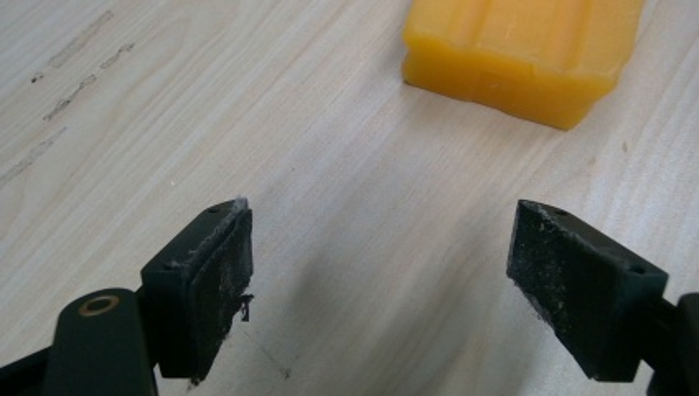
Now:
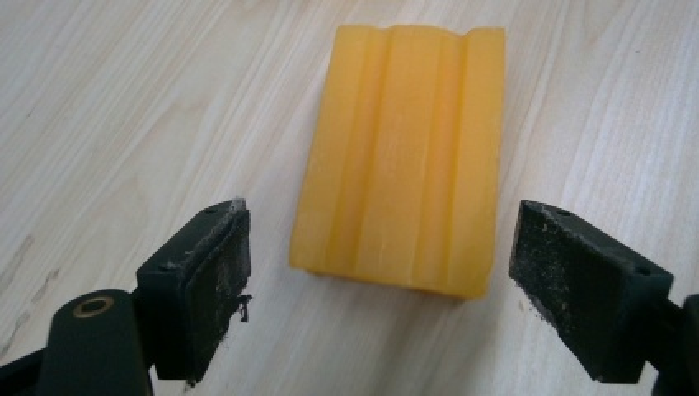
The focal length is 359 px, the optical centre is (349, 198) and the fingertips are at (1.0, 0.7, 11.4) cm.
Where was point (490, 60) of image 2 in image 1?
out of view
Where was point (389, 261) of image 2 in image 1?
[517, 35]
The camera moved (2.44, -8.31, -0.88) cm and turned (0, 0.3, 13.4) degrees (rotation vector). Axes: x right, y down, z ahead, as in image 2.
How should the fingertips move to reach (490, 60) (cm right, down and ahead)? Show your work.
Same point in image 1: out of view, so can't triangulate
Estimated depth ≈ 13.7 cm
Right of the camera = (x − centre x) × depth ÷ focal length = (490 − 349) × 13.7 ÷ 359 = 5.4 cm
Down from the camera = (y − centre y) × depth ÷ focal length = (60 − 198) × 13.7 ÷ 359 = -5.3 cm
From the fingertips = (right, down, depth) − fingertips = (5.4, -5.3, 13.7) − (1.0, 0.7, 11.4) = (4.4, -6.0, 2.3) cm
Between the fingers? no
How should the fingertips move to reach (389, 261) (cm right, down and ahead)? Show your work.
Same point in image 1: (517, 35)
Lens distortion: small
With the camera's turn undone = (517, 35) rotated by (0, -0.3, -13.4) degrees = (473, 1)
Shift in y = 1 − 261 = -260 px
Pixels from centre = 1 − 198 = -197 px
Depth = (focal length × move down − pixels from centre × move ahead) ÷ shift = (359 × (-8.31) − (-197) × (-0.88)) ÷ (-260) = (-2983.29 − 173.36) ÷ (-260) = -3156.65 ÷ (-260) = 12.1 cm
Right of the camera = (x − centre x) × depth ÷ focal length = (389 − 349) × 12.1 ÷ 359 = 1.3 cm
Down from the camera = (y − centre y) × depth ÷ focal length = (261 − 198) × 12.1 ÷ 359 = 2.1 cm
From the fingertips = (right, down, depth) − fingertips = (1.3, 2.1, 12.1) − (1.0, 0.7, 11.4) = (0.3, 1.4, 0.7) cm
Between the fingers? maybe
